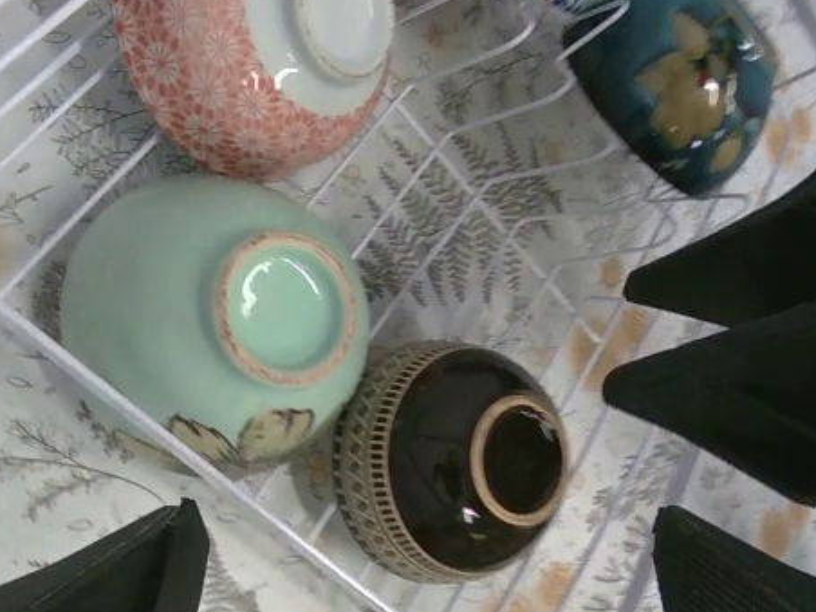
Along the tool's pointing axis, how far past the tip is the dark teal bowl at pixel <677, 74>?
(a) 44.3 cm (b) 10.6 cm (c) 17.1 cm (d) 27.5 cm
d
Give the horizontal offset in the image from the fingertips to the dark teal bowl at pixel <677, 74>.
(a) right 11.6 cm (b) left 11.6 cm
a
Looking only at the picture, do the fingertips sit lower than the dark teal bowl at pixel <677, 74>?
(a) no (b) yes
b
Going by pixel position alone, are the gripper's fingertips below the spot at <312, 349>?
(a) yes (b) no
a
